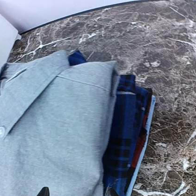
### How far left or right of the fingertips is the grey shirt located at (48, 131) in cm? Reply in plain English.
From here, 2.7 cm to the left.

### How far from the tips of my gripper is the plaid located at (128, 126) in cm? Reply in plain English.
I estimate 7.7 cm.

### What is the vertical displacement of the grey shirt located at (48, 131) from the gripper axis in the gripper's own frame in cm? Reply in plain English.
The grey shirt located at (48, 131) is 0.6 cm up.

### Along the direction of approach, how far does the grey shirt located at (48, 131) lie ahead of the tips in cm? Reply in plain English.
Roughly 6.5 cm.

